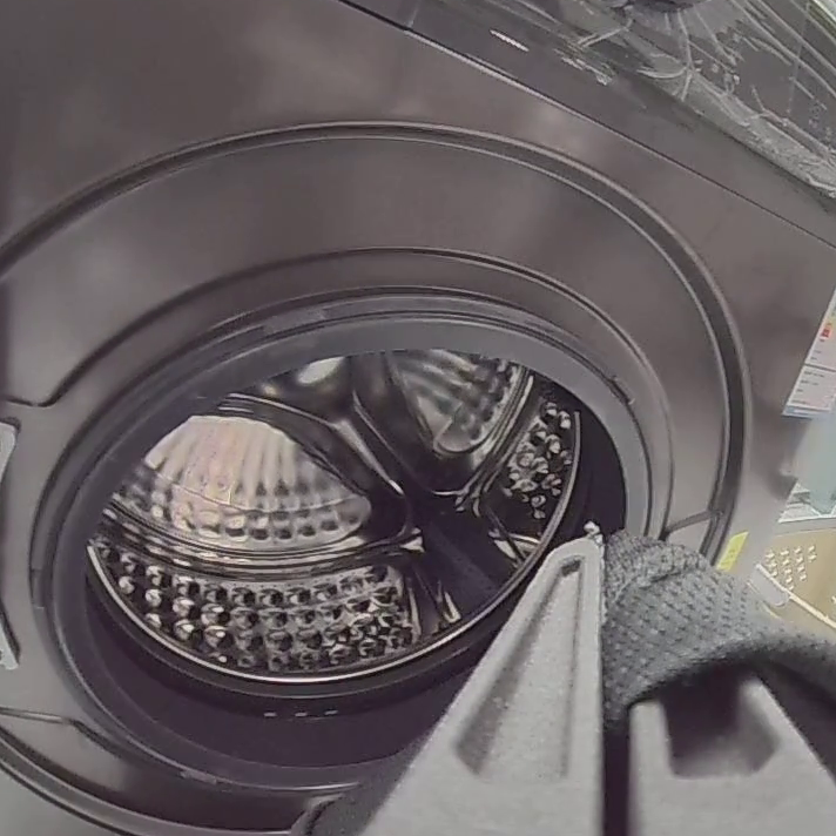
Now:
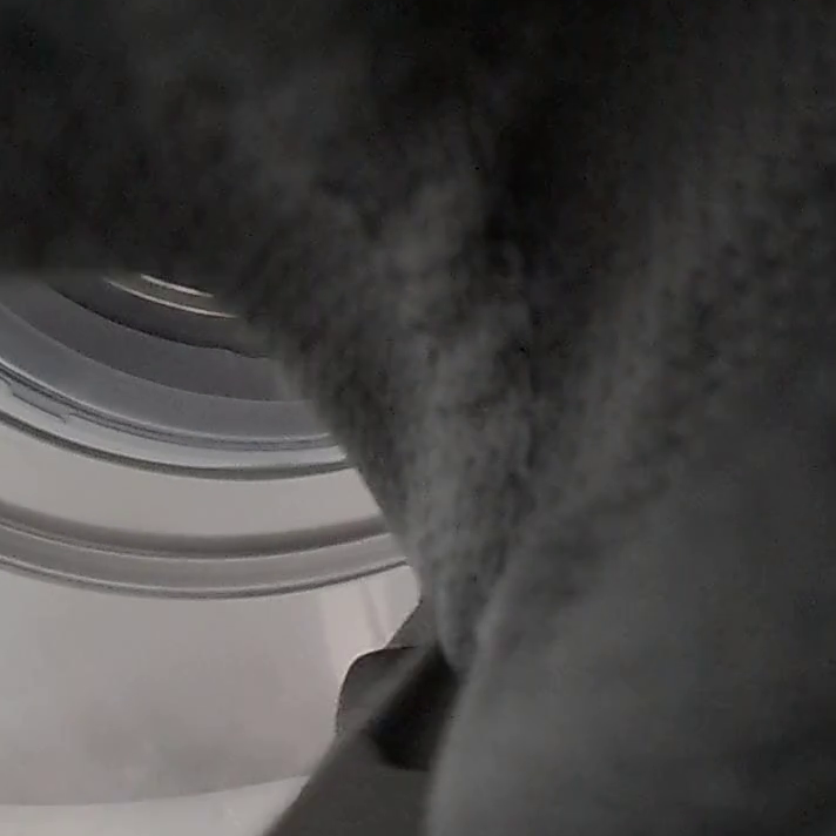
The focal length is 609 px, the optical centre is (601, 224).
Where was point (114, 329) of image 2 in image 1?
[226, 724]
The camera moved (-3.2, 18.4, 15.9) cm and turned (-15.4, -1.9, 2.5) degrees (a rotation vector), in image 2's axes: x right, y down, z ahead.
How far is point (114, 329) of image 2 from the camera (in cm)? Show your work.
Same point in image 1: (226, 724)
Lens distortion: too large to triangulate
Depth ~ 16.9 cm
